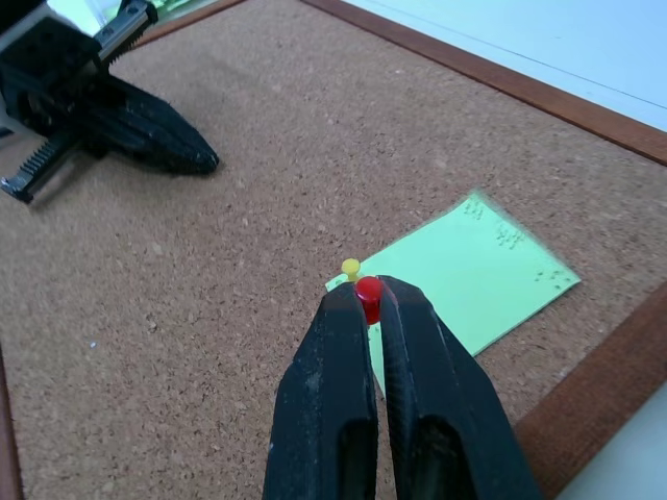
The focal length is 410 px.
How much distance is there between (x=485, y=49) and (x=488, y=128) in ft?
0.326

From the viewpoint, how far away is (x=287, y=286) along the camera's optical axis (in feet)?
0.528

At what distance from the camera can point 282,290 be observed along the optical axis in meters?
0.161

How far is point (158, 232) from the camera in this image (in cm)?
18.9

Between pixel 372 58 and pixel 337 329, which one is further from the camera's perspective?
pixel 372 58

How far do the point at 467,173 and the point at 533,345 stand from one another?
0.084 m

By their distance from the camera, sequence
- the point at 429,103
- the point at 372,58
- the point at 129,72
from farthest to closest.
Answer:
the point at 129,72, the point at 372,58, the point at 429,103

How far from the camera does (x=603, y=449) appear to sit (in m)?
0.122

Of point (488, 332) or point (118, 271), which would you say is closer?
point (488, 332)

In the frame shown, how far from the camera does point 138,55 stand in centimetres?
31.0

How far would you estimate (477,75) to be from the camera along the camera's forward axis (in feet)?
0.750

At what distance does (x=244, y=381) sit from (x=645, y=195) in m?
0.173

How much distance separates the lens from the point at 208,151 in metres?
0.205

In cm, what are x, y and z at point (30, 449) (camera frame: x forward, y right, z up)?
(13.5, -9.9, -6.6)

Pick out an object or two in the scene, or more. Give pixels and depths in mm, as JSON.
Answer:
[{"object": "yellow pushpin", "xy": [351, 267], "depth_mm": 150}, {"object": "red pushpin", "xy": [367, 289], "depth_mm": 95}]

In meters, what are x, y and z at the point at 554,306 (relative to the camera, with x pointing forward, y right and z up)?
(0.141, 0.078, -0.019)

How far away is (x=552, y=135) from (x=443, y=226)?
7.8 cm

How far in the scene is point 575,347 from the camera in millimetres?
132
